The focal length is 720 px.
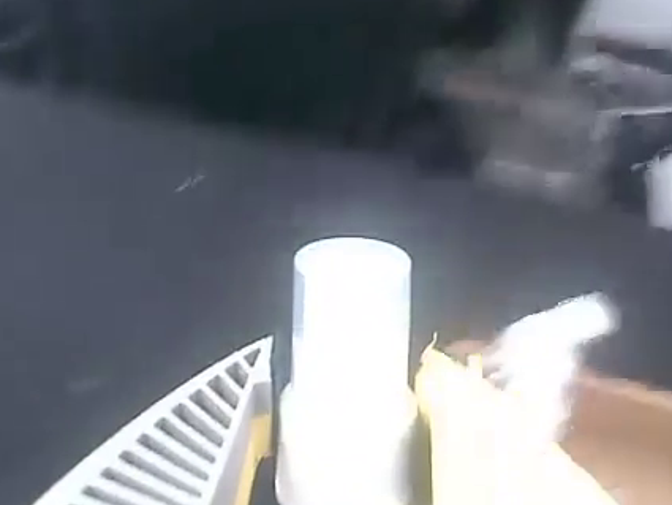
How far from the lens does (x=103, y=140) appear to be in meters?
0.53

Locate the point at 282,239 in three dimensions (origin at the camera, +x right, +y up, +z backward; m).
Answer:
(-0.037, 0.009, -0.497)

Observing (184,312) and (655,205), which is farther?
(655,205)

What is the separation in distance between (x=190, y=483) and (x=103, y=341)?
0.37 m

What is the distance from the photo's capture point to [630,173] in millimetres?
1601

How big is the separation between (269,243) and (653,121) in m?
1.46

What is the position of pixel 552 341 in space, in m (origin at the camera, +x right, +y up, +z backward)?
(0.089, -0.036, -0.295)

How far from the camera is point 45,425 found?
15.99 inches

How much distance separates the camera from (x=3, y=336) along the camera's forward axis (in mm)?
433

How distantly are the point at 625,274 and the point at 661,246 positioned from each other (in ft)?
0.15

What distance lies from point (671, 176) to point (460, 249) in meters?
1.23

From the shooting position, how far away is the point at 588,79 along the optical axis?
1769mm

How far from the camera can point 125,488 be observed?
0.292 feet

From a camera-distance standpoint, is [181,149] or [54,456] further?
[181,149]

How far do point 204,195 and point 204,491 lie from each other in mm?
432

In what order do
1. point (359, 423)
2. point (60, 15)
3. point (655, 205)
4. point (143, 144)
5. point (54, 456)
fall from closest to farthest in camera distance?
point (359, 423)
point (54, 456)
point (143, 144)
point (60, 15)
point (655, 205)

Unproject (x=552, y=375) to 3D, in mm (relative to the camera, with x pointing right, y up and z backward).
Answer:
(87, -49, -290)

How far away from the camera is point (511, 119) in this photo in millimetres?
1661

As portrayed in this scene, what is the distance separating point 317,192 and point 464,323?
142 mm

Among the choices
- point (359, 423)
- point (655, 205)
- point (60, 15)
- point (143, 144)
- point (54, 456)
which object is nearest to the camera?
point (359, 423)

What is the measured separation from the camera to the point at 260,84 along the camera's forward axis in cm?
79.4

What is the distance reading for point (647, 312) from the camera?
49.3 centimetres
